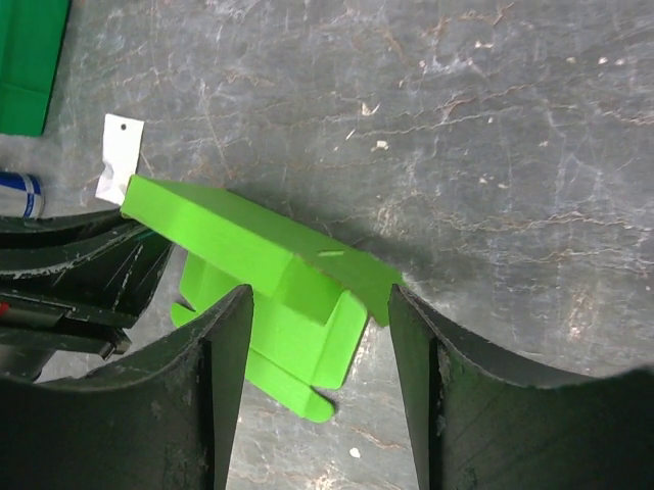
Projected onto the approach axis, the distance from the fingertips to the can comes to 22.5cm.
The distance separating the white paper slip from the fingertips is 30.1cm.
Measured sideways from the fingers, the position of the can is 31.0cm to the left.
